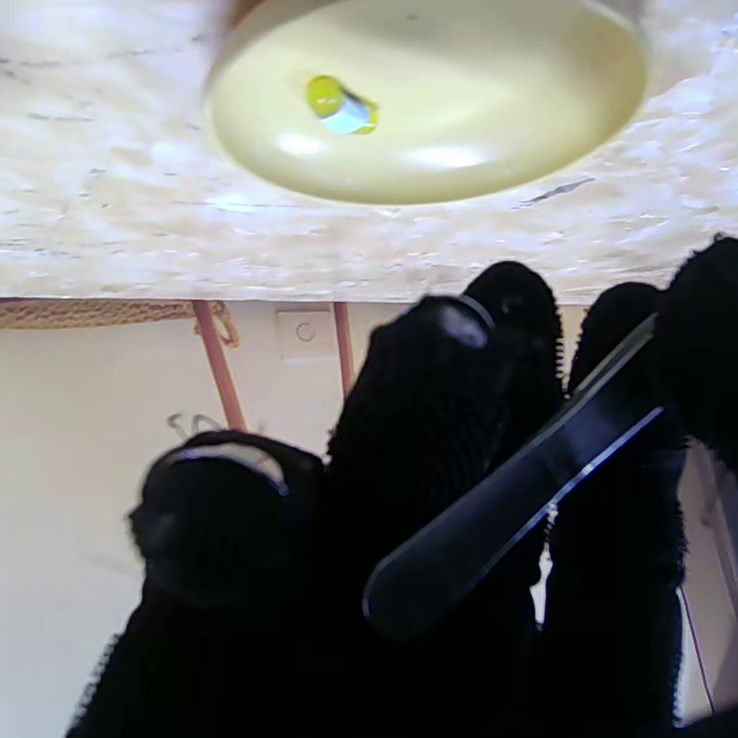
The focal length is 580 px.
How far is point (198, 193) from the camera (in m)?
0.21
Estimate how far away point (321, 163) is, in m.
0.16
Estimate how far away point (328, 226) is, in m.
0.26
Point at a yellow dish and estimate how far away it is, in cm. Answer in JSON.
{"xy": [393, 100], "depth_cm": 14.8}
